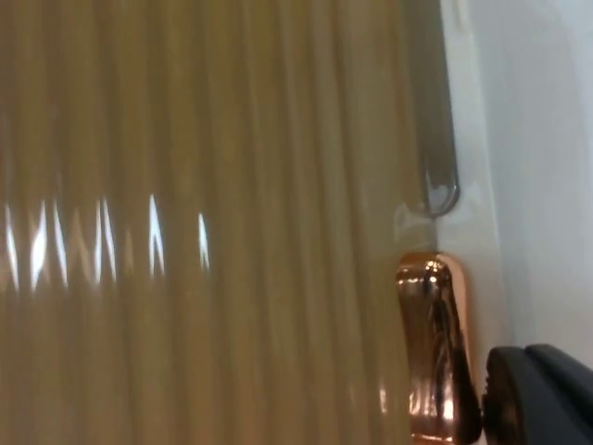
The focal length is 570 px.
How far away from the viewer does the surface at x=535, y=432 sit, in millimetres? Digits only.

113

